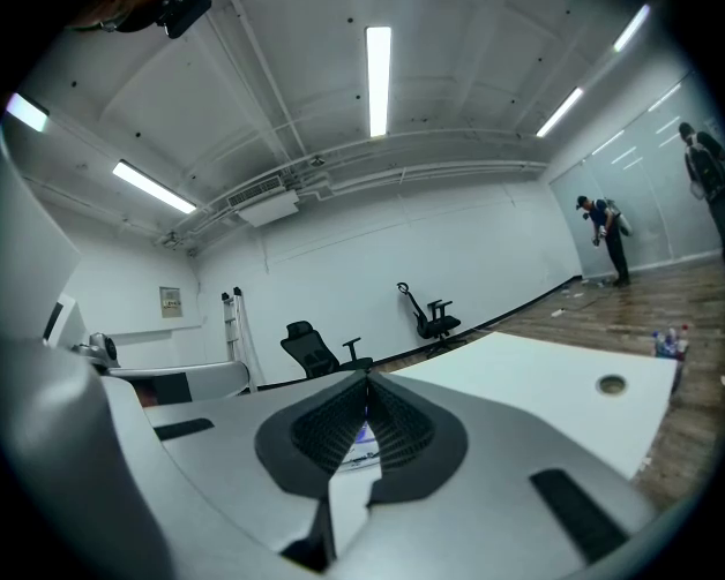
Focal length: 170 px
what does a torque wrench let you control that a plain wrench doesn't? how tight the fastener gets
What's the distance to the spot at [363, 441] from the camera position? 24 centimeters
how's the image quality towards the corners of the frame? dark, heavy fisheye vignetting
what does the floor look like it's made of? wood or wood-look planks
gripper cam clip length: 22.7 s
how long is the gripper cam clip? The clip is 22.7 s long.
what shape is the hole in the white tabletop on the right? It's round, though the lens makes it look a bit oval.
